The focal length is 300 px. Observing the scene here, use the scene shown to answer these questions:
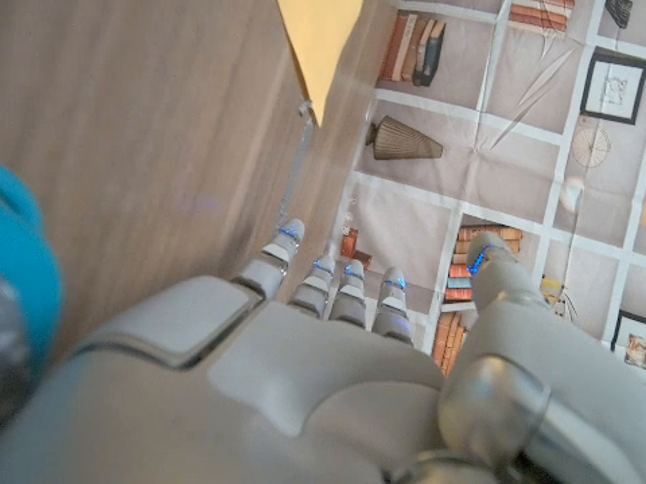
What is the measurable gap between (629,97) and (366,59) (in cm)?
45.4

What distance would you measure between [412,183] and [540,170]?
0.215 metres

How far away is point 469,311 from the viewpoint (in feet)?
1.532

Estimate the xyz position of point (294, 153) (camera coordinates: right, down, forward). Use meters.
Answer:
(-0.022, -0.066, 0.252)

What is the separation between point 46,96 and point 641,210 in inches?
27.03

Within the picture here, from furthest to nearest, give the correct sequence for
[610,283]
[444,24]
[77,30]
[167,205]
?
[444,24], [610,283], [167,205], [77,30]

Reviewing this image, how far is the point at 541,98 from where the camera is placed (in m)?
0.468

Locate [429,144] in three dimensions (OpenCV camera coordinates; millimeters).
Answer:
(185, -154, 496)

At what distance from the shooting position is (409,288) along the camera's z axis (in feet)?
1.589

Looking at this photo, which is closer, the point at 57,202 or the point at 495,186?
the point at 57,202

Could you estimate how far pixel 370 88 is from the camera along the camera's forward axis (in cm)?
48.3

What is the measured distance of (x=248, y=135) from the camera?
0.578 ft

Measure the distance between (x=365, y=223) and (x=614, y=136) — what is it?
0.439 metres

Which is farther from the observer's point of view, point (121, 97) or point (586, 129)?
point (586, 129)

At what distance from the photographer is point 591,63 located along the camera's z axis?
45.7 centimetres

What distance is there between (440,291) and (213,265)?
39.9cm

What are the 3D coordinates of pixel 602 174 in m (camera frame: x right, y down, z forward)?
(0.467, -0.106, 0.443)

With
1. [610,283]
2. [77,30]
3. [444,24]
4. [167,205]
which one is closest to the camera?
[77,30]

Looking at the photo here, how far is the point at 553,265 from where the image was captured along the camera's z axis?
44.8cm

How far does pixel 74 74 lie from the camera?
87mm

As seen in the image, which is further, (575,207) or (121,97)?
(575,207)

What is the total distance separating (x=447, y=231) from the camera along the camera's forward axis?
0.481 meters

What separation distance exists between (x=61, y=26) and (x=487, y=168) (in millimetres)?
526
